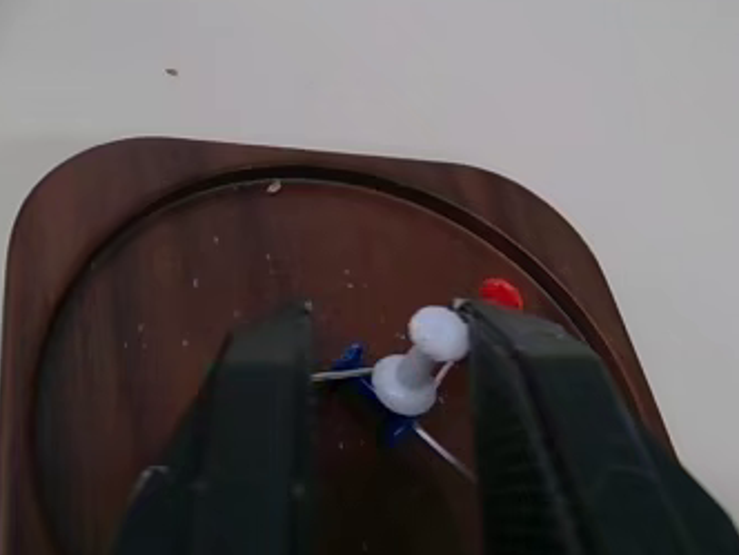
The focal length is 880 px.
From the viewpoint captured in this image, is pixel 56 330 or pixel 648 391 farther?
pixel 648 391

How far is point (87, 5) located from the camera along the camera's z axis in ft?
0.513

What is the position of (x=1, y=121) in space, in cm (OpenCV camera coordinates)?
(-5.8, -2.5, 13.3)

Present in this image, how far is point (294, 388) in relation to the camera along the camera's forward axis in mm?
78

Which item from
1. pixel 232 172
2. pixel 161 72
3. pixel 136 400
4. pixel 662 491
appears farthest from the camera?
pixel 161 72

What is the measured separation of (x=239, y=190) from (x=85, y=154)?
0.077ft

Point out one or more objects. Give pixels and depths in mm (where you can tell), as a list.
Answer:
- white pushpin (421, 357)
- tray (85, 386): 105 mm

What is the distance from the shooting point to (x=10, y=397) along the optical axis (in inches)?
3.92

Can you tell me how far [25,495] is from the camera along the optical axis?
0.094 metres

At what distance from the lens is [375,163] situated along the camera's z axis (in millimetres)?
144

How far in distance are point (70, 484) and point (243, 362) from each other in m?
0.030

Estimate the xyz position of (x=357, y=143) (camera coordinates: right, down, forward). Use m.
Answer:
(-0.002, -0.025, 0.163)

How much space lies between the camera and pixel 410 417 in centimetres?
11.8

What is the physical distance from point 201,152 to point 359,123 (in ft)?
0.143

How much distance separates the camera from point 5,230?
0.122m

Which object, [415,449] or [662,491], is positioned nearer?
[662,491]

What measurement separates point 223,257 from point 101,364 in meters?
0.025

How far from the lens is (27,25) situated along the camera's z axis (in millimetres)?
148
